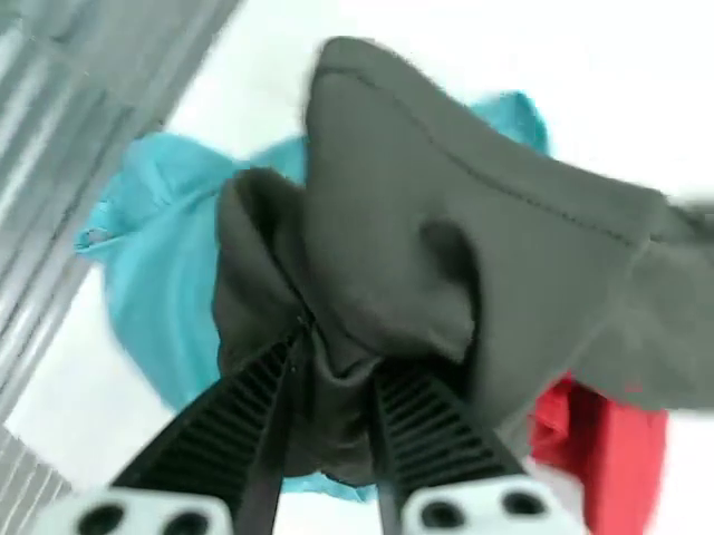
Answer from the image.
The surface at (231, 154) and the surface at (368, 39) sit about 11 cm from each other.
The surface at (454, 460) sits 8 cm from the camera.
The camera sees the surface at (515, 40) at a depth of 28 cm.
The surface at (573, 62) appears at a camera distance of 27 cm.
Comparing how far the surface at (231, 154) and the surface at (685, 457) are from the camera, the farther is the surface at (231, 154).
